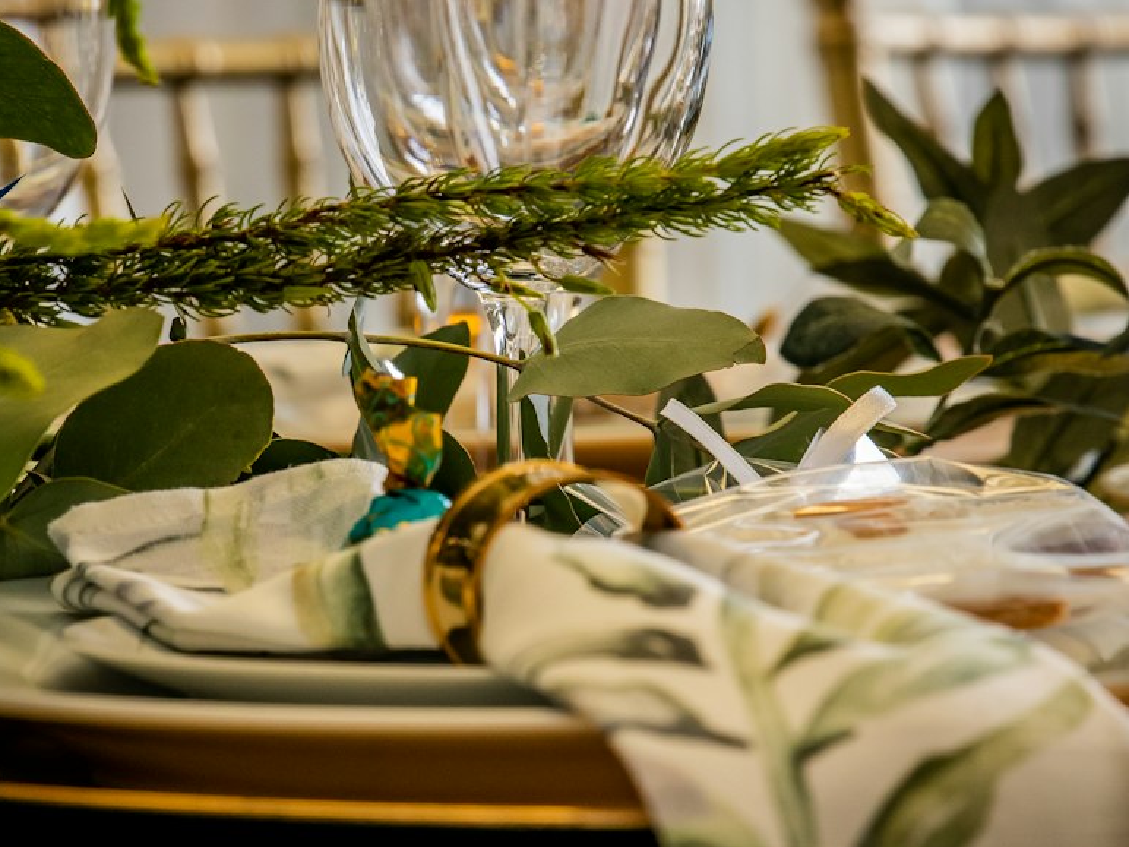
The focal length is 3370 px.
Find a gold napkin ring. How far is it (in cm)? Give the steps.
Position in the image: (483, 530)
Endpoints: (424, 599), (610, 470)
Apparent span = sqrt((610 - 424)^2 + (599 - 470)^2) = 226 px
Actual span: about 5.1 cm
Distance = focal length * actual span / apparent span = 3370 * 5.1 / 226 = 76.0 cm
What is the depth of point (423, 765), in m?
0.71
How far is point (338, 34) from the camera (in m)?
0.99
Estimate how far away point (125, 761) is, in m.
0.74
